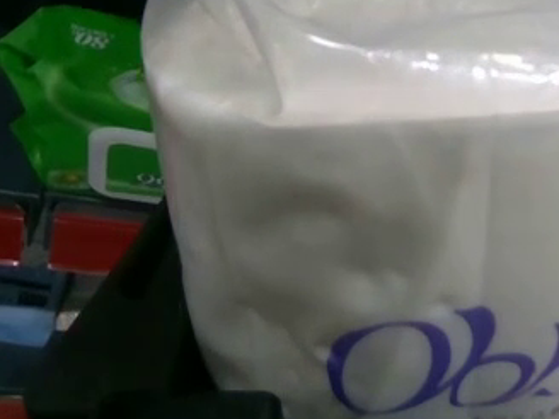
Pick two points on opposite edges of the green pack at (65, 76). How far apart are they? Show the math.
Actual span ≈ 10.8 cm
Edge pixels: (55, 5), (84, 194)
Span in the image = sqrt((84 - 55)^2 + (194 - 5)^2) = 191 px
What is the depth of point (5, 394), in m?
0.631
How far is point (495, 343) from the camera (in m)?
0.074
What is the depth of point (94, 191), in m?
0.333
